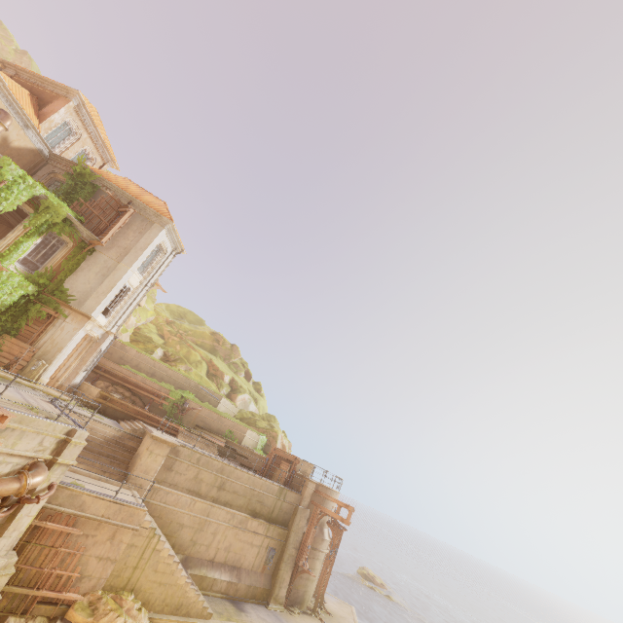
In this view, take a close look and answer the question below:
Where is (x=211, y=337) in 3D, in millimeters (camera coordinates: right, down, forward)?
(-12732, 3292, 39750)

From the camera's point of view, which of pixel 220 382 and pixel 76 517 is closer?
pixel 76 517

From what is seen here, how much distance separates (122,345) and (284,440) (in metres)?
17.5

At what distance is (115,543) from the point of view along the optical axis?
12.4 metres

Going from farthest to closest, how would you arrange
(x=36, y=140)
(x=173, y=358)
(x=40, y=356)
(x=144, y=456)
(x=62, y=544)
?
1. (x=173, y=358)
2. (x=36, y=140)
3. (x=40, y=356)
4. (x=144, y=456)
5. (x=62, y=544)

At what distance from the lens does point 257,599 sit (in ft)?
59.4

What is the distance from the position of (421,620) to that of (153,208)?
5447 centimetres

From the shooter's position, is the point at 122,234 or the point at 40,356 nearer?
the point at 40,356

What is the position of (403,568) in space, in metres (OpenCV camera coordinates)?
(22.15, 61.99, 75.00)

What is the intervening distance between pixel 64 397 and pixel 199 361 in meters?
16.5

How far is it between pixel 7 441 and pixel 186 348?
83.5 ft

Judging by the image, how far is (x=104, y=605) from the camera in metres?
11.7

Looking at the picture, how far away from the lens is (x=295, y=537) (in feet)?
66.4

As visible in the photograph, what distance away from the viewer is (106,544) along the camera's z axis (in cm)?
1219

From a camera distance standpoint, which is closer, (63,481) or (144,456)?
(63,481)

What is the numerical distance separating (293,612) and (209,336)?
2830 cm

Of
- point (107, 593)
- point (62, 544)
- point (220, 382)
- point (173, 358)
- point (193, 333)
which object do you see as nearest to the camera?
point (62, 544)

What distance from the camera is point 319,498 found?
22312 millimetres

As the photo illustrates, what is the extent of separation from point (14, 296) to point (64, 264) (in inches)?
122

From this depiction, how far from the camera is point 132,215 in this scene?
21922 mm

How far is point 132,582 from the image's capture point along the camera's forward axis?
12633 mm

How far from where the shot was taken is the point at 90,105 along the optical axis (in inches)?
896

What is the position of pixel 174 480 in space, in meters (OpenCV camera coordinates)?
(-7.28, 8.99, 16.58)
